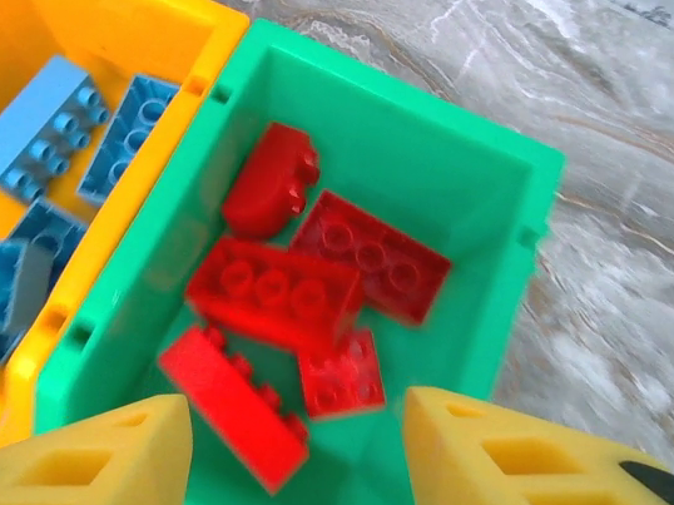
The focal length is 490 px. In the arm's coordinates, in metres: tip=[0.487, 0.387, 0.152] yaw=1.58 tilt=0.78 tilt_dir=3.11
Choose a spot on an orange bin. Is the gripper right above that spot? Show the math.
Orange bin: pixel (78, 3)
Going straight down, the gripper lands at: (286, 408)
Gap right in the picture ≈ -0.085 m
Gap up in the picture ≈ 0.160 m
Picture right, in the arm's axes = (cos(yaw), sin(yaw)) = (cos(1.58), sin(1.58)) = (-0.009, 1.000)
Picture up, in the arm's axes = (-sin(yaw), cos(yaw)) = (-1.000, -0.009)
Move = gap right × picture right + gap up × picture up = -0.085 × (-0.009, 1.000) + 0.160 × (-1.000, -0.009) = (-0.159, -0.086) m
Target = tip + move = (0.487, 0.387) + (-0.159, -0.086) = (0.328, 0.301) m
Length of the move = √((-0.159)² + (-0.086)²) = 0.181 m
Lined up (within 0.02 m)? 0.181 ≥ 0.02, so no
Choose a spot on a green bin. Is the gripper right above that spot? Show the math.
Green bin: pixel (477, 196)
Going straight down, the gripper lands at: (286, 408)
Gap right in the picture ≈ 0.074 m
Gap up in the picture ≈ 0.074 m
Picture right, in the arm's axes = (cos(yaw), sin(yaw)) = (cos(1.58), sin(1.58)) = (-0.009, 1.000)
Picture up, in the arm's axes = (-sin(yaw), cos(yaw)) = (-1.000, -0.009)
Move = gap right × picture right + gap up × picture up = 0.074 × (-0.009, 1.000) + 0.074 × (-1.000, -0.009) = (-0.075, 0.073) m
Target = tip + move = (0.487, 0.387) + (-0.075, 0.073) = (0.412, 0.460) m
Length of the move = √((-0.075)² + 0.073²) = 0.105 m
Lined up (within 0.02 m)? 0.105 ≥ 0.02, so no
